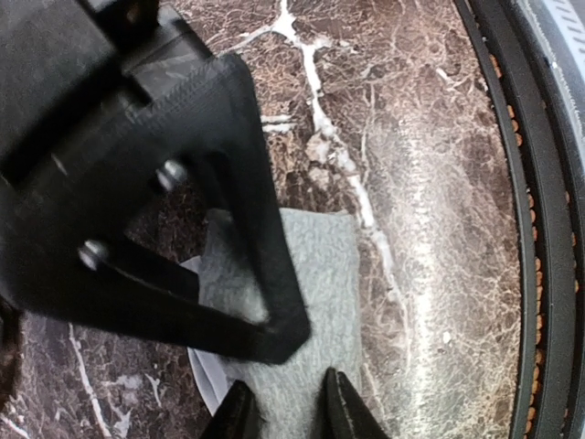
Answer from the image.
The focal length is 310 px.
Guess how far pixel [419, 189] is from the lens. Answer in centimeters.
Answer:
~13.3 centimeters.
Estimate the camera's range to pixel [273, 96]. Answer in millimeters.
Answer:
~150 millimeters.
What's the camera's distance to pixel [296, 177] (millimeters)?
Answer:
~141 millimeters.
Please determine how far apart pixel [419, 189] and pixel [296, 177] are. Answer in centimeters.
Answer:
~5.6 centimeters.
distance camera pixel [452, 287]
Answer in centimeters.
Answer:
~12.4 centimeters.
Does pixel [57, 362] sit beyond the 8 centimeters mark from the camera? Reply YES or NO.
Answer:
YES.
